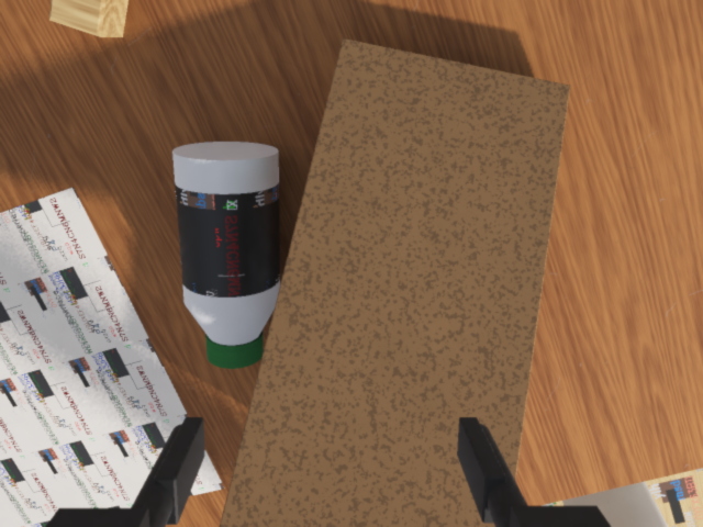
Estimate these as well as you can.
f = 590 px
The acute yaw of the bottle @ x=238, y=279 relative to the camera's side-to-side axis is 88 deg.
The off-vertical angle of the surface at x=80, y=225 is 90 deg.
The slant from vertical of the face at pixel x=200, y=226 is 74 deg.
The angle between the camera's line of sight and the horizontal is 68 deg.
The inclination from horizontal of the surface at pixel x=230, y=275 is 15 deg.
